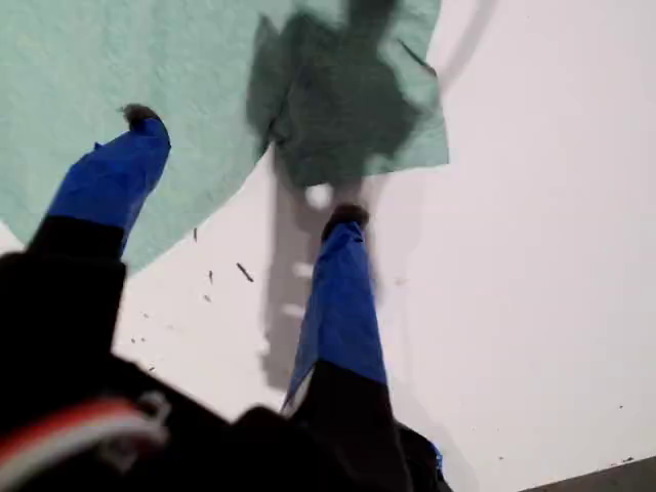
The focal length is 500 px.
how far behind pixel (x=603, y=17), depth-wise, is pixel (x=382, y=283)? Reply in plain English.
Roughly 7 cm farther from the camera.

What's the length of the vector from pixel (x=603, y=17) to pixel (x=297, y=25)? Reply in plain English.
They're about 12 cm apart.

Give me the direct distance from pixel (x=212, y=366) to pixel (x=245, y=359). Reply in plain English.
Around 3 cm, point to point.

How far away does pixel (x=245, y=359) sit from the point where this was shot? Reply in plain English.
Its depth is about 34 cm.

